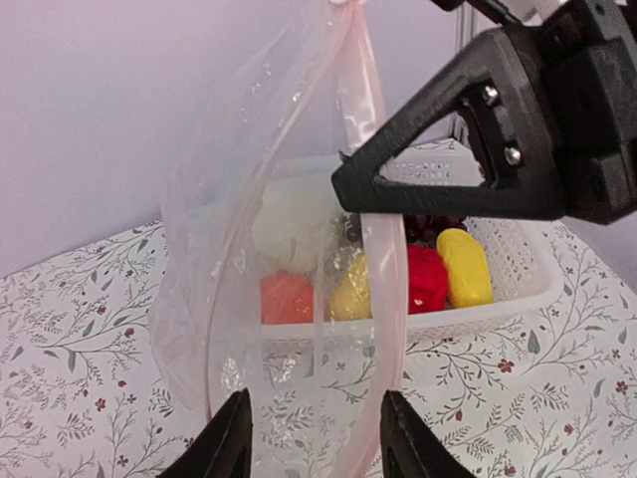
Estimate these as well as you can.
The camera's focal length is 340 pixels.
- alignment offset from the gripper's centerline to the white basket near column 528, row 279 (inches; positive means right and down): 8.6, 3.4
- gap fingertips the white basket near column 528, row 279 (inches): 12.0
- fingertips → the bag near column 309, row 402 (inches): 9.7
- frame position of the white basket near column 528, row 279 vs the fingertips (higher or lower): higher
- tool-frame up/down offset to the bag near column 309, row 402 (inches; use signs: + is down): 7.8
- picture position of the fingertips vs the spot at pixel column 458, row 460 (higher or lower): higher
